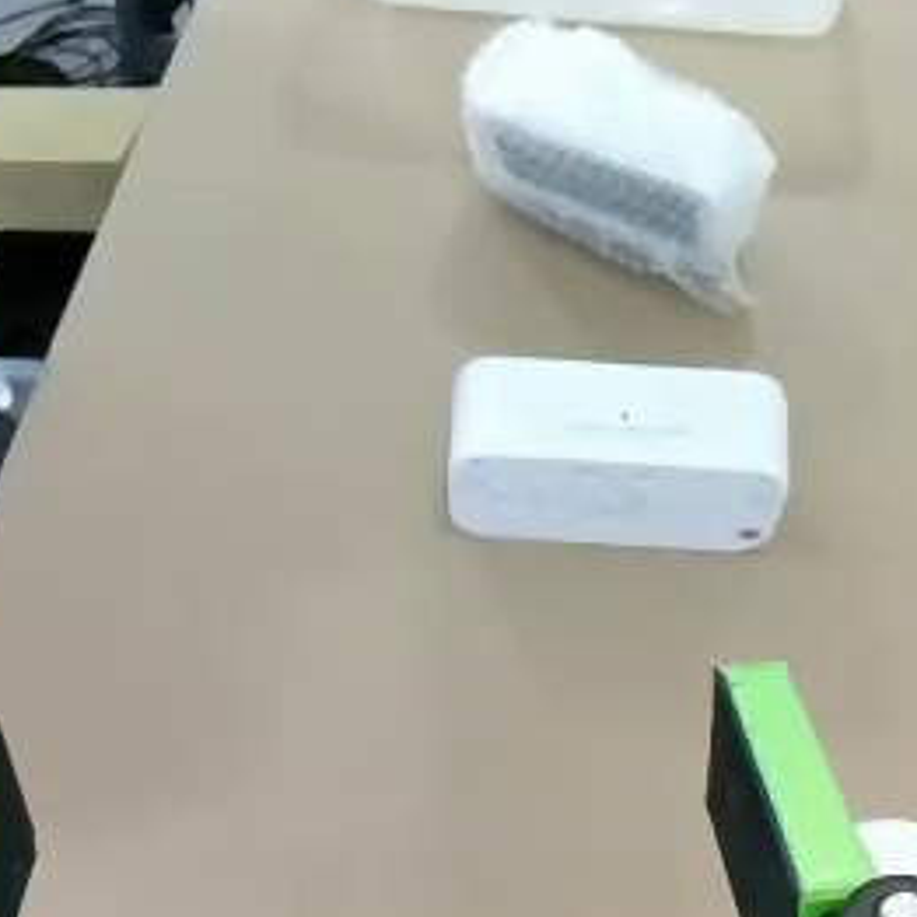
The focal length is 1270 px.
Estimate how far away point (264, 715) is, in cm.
50.1
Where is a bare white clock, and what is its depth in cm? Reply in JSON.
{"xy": [617, 456], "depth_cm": 47.9}
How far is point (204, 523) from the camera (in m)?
0.56
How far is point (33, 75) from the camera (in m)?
2.09
